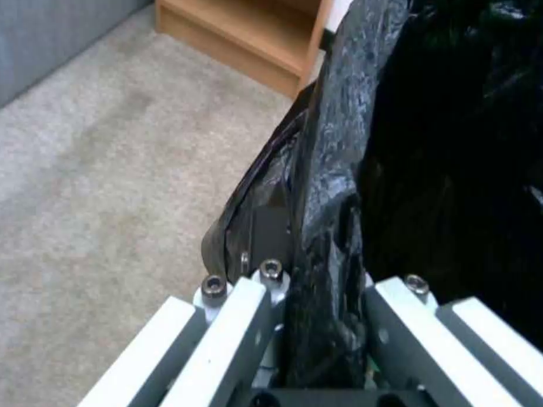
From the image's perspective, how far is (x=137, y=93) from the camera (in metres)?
0.563

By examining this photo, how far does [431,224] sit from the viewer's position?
8.67 inches

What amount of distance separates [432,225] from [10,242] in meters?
0.472

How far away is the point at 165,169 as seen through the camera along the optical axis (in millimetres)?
483

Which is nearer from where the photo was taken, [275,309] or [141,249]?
[275,309]

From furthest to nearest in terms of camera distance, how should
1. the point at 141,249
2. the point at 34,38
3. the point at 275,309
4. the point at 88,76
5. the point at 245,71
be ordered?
the point at 245,71, the point at 88,76, the point at 34,38, the point at 141,249, the point at 275,309

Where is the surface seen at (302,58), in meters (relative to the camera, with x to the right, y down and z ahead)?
(0.074, -0.259, 0.681)

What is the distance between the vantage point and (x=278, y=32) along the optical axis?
72.2cm

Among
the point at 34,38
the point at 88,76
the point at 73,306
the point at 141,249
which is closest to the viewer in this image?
the point at 73,306

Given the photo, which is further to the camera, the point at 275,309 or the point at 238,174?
the point at 238,174

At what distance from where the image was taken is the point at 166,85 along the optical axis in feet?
1.966

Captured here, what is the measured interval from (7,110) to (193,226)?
0.342m

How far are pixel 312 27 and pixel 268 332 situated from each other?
809mm

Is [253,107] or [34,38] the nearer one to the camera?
[34,38]

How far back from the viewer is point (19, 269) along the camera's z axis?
1.117 feet

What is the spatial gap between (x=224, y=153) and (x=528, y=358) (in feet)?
1.654

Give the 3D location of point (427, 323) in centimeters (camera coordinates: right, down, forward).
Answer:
(4.1, 2.4, 7.5)

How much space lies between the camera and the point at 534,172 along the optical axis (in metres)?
0.186

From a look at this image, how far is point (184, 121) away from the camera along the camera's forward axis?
0.557 meters

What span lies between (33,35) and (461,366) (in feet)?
2.094

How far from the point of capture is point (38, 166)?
41.9cm

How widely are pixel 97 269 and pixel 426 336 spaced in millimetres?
397

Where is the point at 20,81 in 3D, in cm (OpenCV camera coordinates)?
(-42.0, -15.4, 46.7)
